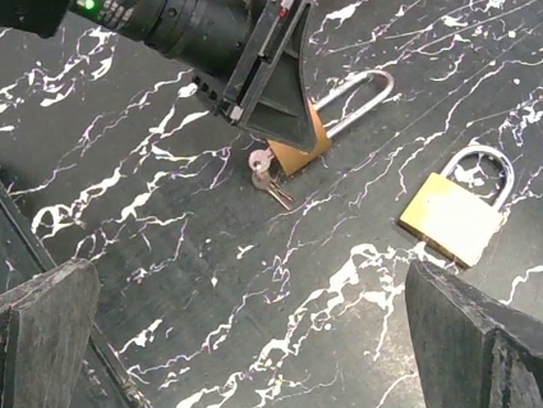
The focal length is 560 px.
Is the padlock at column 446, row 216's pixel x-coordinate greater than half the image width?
Yes
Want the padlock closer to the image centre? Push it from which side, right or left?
Right
